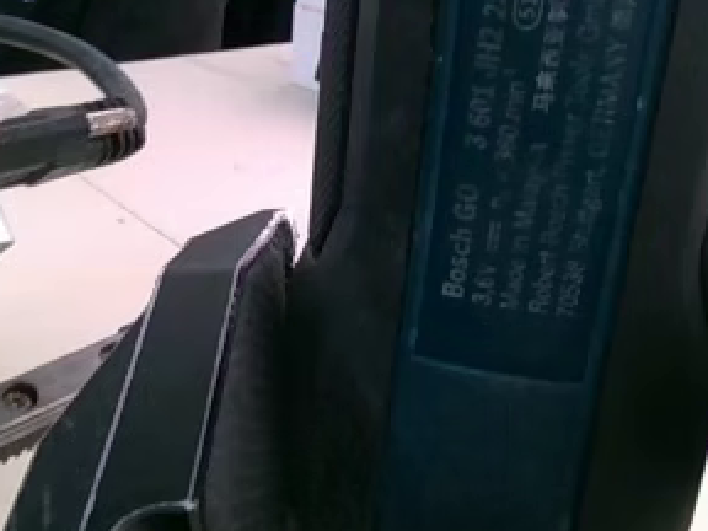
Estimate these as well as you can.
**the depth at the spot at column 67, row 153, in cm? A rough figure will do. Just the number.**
14

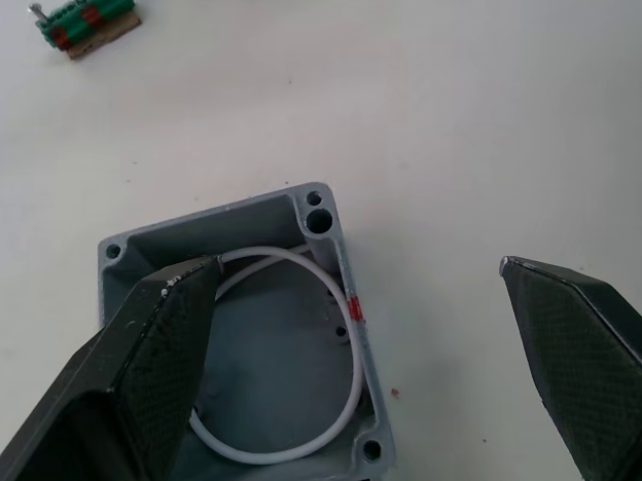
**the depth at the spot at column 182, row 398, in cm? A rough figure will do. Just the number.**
7

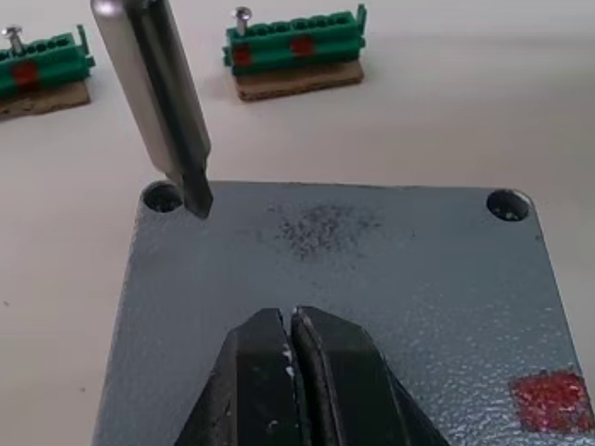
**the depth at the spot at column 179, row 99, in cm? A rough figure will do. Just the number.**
10

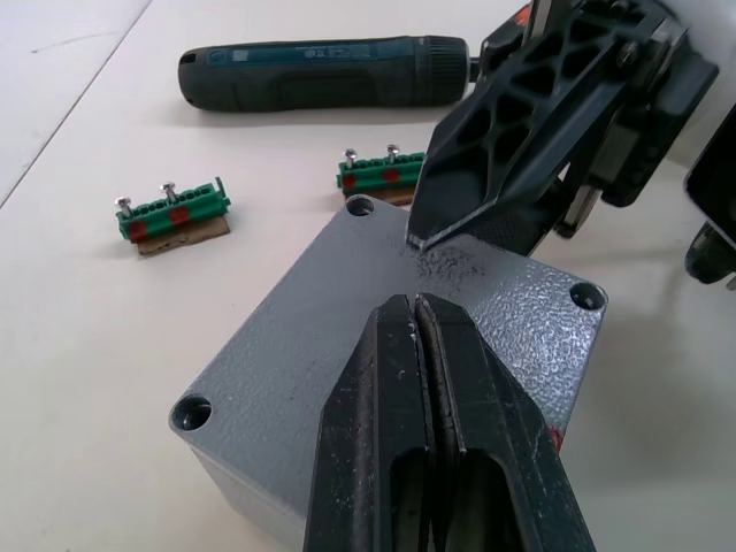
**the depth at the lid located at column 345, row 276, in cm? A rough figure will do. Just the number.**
12

